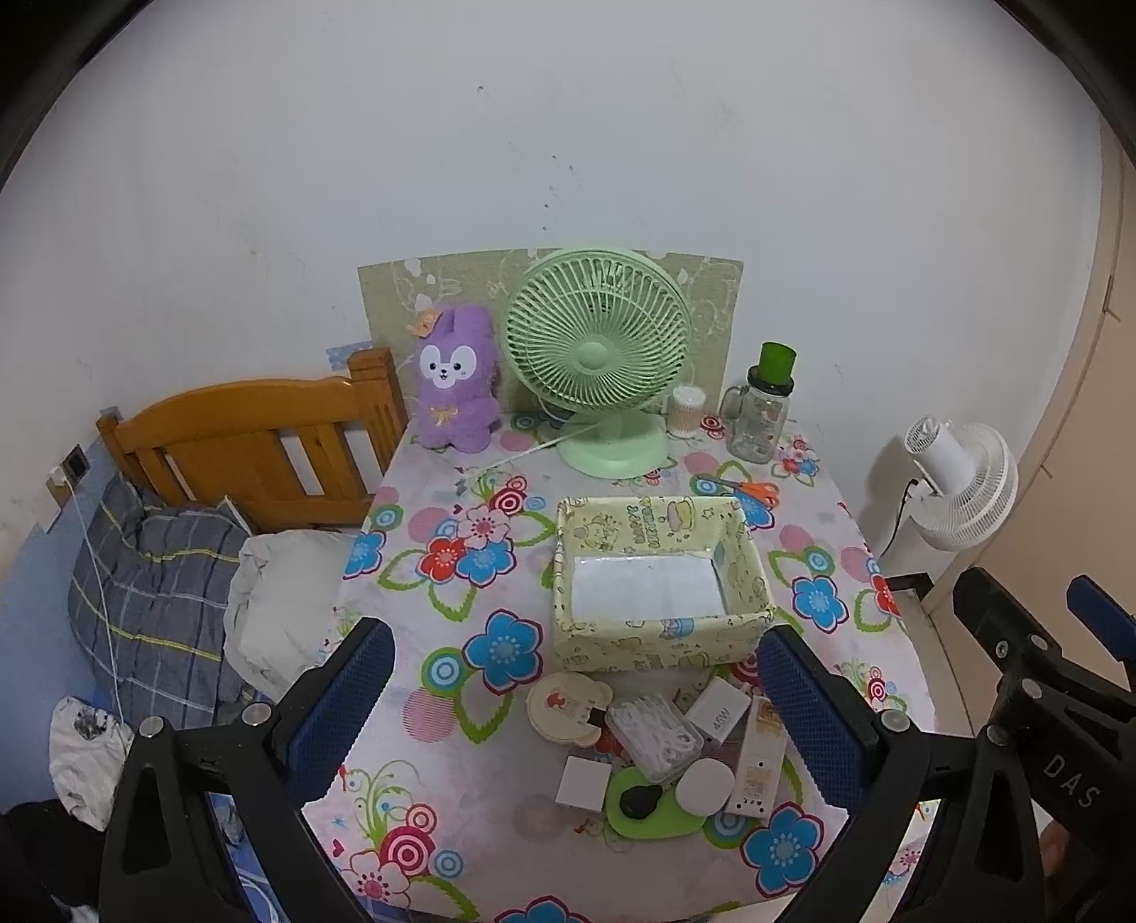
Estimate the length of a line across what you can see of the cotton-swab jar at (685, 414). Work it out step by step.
Physical size: about 8.4 cm
Endpoints: (683, 437), (688, 385)
Size in the image = sqrt((688 - 683)^2 + (437 - 385)^2) = 52 px
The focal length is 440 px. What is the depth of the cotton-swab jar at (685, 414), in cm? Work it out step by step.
Distance = focal length * physical size / size in the image = 440 * 8.4 / 52 = 71.1 cm
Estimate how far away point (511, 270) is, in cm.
57.8
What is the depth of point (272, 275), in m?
0.530
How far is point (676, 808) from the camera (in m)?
0.300
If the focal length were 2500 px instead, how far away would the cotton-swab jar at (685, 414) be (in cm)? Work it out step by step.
Distance = focal length * physical size / size in the image = 2500 * 8.4 / 52 = 403.8 cm
